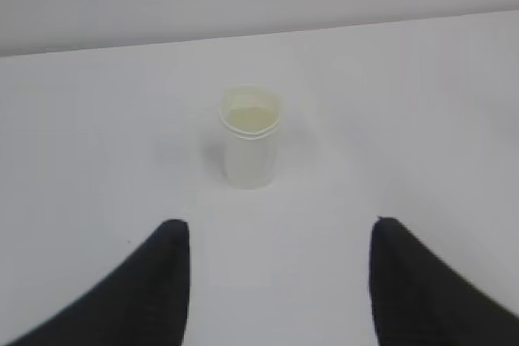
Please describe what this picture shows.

A pale, off-white cylindrical object stands on a plain white surface, with two dark, blurry gripper fingers in the lower part of the view.

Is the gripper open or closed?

It is open.

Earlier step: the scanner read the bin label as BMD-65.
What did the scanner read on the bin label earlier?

BMD-65

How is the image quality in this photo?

The image is soft and low in contrast, with the gripper fingers out of focus.

From the camera, how far is the object at pixel (251,136)? Use a full sentence.

The object at pixel (251,136) lies at roughly 460 mm from the camera.

Measure longest side of the object at pixel (251,136). Use a full sentence.

The object referred to as the object at pixel (251,136) is roughly 107 mm long.

Am I right that the object at pixel (251,136) is wider than 30 mm?

yes

